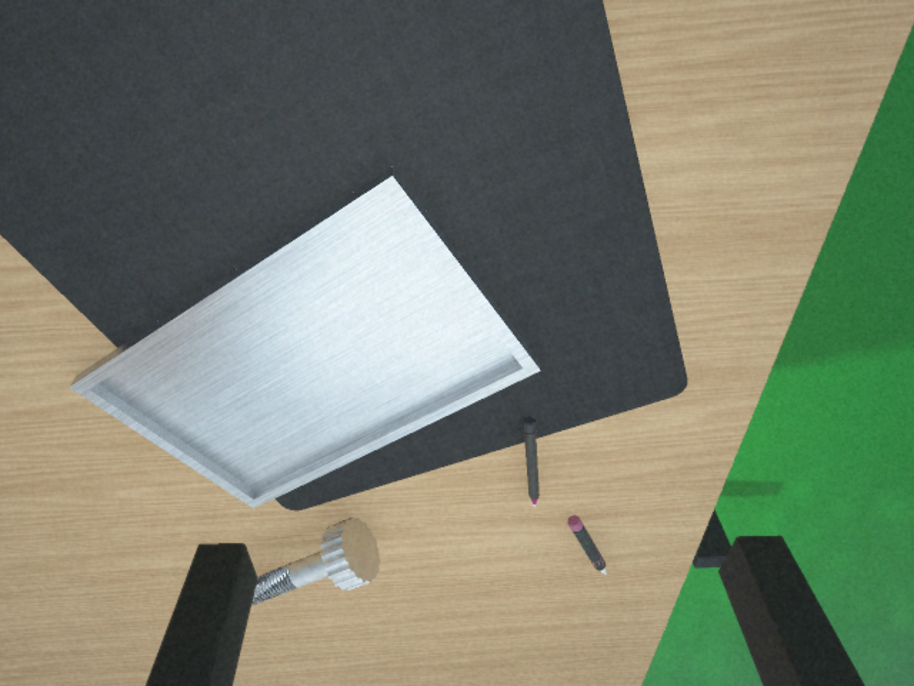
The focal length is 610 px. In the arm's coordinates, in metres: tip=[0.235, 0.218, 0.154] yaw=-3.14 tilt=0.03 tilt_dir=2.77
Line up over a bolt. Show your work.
Bolt: at (336, 560)
Going straight down, the gripper lands at: (441, 127)
Gap right in the image ~ -0.074 m
Gap up in the image ~ -0.291 m
Image right, in the arm's axes = (cos(yaw), sin(yaw)) = (cos(-3.14), sin(-3.14)) = (-1.000, -0.002)
Image up, in the arm's axes = (-sin(yaw), cos(yaw)) = (0.002, -1.000)
Move = gap right * image right + gap up * image up = -0.074 * (-1.000, -0.002) + (-0.291) * (0.002, -1.000) = (0.073, 0.291) m
Target = tip + move = (0.235, 0.218) + (0.073, 0.291) = (0.308, 0.509) m
Distance to move = sqrt(0.073**2 + 0.291**2) = 0.300 m
Lined up before moving (within 0.02 m)? 0.300 >= 0.02, so no
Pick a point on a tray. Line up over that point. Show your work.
Tray: at (316, 350)
Going straight down, the gripper lands at: (441, 127)
Gap right in the image ~ -0.071 m
Gap up in the image ~ -0.127 m
Image right, in the arm's axes = (cos(yaw), sin(yaw)) = (cos(-3.14), sin(-3.14)) = (-1.000, -0.002)
Image up, in the arm's axes = (-sin(yaw), cos(yaw)) = (0.002, -1.000)
Move = gap right * image right + gap up * image up = -0.071 * (-1.000, -0.002) + (-0.127) * (0.002, -1.000) = (0.071, 0.127) m
Target = tip + move = (0.235, 0.218) + (0.071, 0.127) = (0.306, 0.345) m
Distance to move = sqrt(0.071**2 + 0.127**2) = 0.145 m
Lined up before moving (within 0.02 m)? 0.145 >= 0.02, so no
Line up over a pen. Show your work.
Pen: at (531, 459)
Going straight down, the gripper lands at: (441, 127)
Gap right in the image ~ 0.062 m
Gap up in the image ~ -0.224 m
Image right, in the arm's axes = (cos(yaw), sin(yaw)) = (cos(-3.14), sin(-3.14)) = (-1.000, -0.002)
Image up, in the arm's axes = (-sin(yaw), cos(yaw)) = (0.002, -1.000)
Move = gap right * image right + gap up * image up = 0.062 * (-1.000, -0.002) + (-0.224) * (0.002, -1.000) = (-0.062, 0.224) m
Target = tip + move = (0.235, 0.218) + (-0.062, 0.224) = (0.173, 0.442) m
Distance to move = sqrt((-0.062)**2 + 0.224**2) = 0.232 m
Lined up before moving (within 0.02 m)? 0.232 >= 0.02, so no
